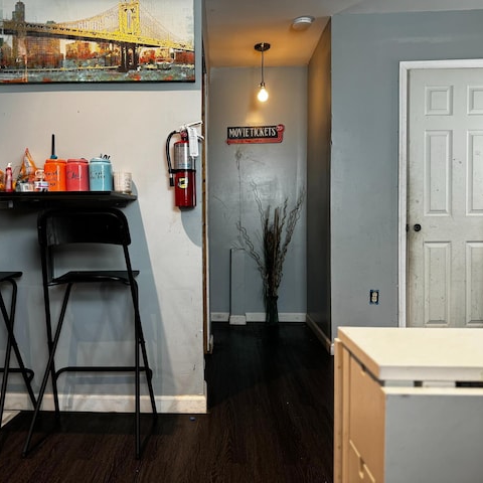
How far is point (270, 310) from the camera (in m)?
4.359
